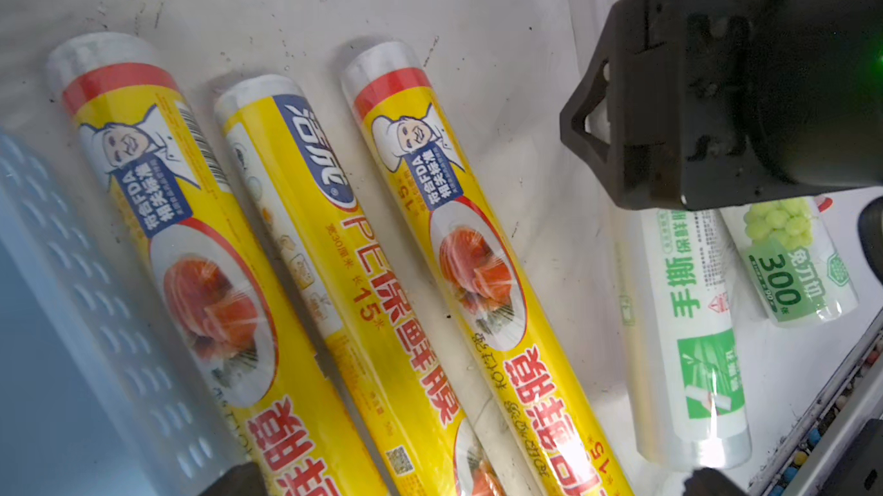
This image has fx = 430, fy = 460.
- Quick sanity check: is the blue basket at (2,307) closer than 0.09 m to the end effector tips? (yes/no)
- no
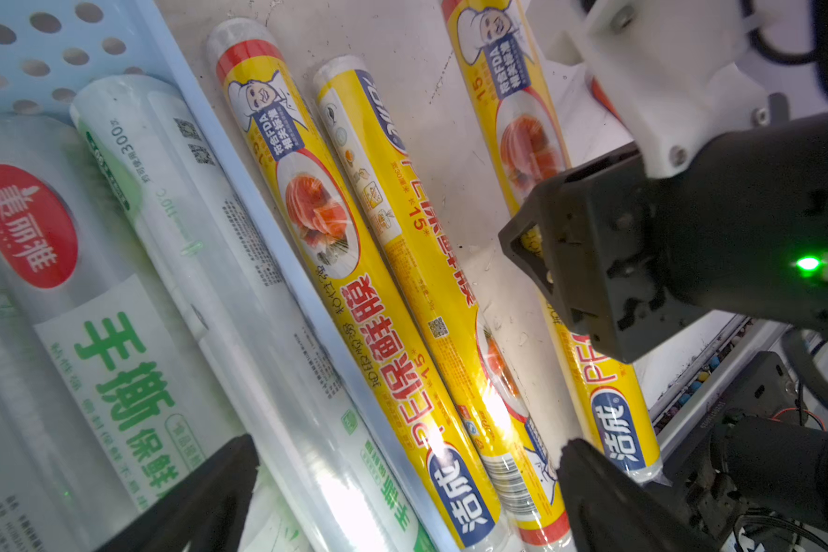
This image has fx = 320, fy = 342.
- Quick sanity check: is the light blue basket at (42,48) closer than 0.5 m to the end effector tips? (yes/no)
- yes
